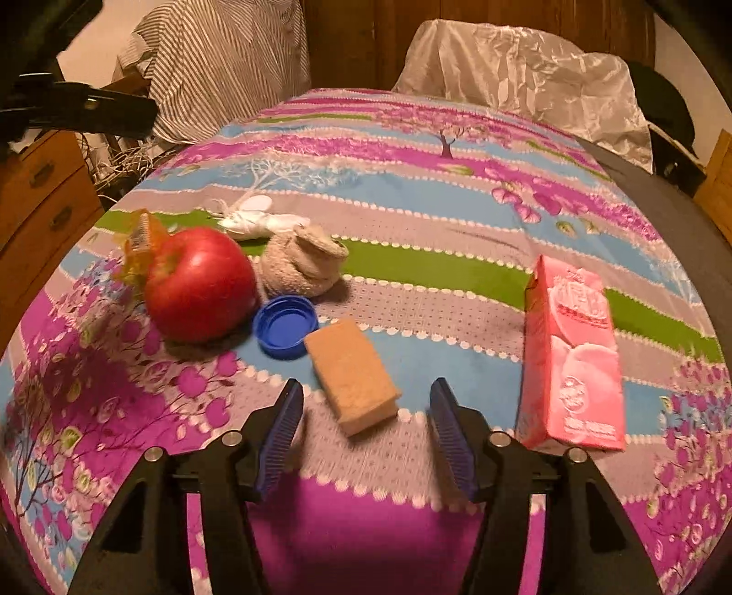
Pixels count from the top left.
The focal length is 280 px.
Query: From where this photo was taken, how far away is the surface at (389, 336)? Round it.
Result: That's 0.17 meters.
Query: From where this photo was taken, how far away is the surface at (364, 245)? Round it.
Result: That's 0.22 meters.
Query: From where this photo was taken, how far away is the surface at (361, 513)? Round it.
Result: That's 0.10 meters.
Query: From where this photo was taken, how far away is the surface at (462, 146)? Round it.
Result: That's 0.39 meters.
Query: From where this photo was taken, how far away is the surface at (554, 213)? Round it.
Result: That's 0.27 meters.
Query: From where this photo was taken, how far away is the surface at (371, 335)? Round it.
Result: That's 0.17 meters.
